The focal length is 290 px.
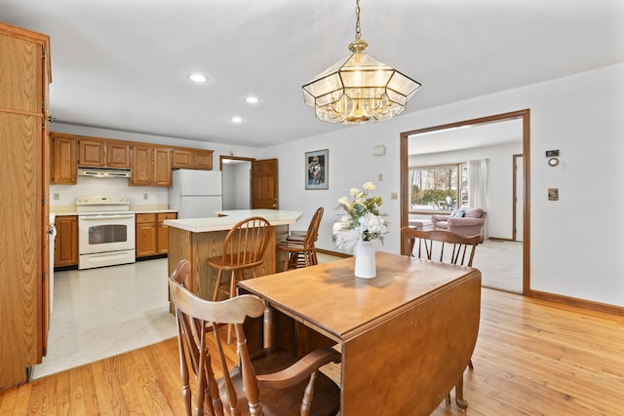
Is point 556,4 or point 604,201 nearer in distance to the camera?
point 556,4

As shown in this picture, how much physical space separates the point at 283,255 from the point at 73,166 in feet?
12.5

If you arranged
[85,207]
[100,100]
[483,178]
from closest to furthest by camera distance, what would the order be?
[100,100] → [85,207] → [483,178]

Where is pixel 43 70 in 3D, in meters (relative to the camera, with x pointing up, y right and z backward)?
(0.87, -1.70, -1.80)

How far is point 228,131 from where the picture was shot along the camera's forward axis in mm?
5270

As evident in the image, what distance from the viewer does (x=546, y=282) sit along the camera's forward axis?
3.08 metres

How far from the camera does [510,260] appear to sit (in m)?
5.03

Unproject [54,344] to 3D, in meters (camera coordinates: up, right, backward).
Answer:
(-1.05, -1.99, -2.20)

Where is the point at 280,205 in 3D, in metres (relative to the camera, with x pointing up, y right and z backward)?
(0.07, -0.73, -6.58)

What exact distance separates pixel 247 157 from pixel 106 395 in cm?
569

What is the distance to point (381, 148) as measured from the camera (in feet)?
14.6

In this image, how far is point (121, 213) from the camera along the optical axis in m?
4.68

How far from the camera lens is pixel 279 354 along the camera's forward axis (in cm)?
131

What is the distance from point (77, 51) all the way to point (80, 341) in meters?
2.36

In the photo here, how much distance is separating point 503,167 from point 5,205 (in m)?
8.85

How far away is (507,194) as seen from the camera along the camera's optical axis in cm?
729

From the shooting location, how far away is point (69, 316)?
2730 mm

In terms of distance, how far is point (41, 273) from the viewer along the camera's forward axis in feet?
5.91

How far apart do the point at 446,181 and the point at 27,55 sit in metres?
9.10

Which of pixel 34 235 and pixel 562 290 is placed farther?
pixel 562 290

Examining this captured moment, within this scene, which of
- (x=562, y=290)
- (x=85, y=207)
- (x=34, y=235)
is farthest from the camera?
(x=85, y=207)

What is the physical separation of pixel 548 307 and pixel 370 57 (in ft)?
10.1

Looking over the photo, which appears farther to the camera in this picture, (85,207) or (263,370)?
(85,207)
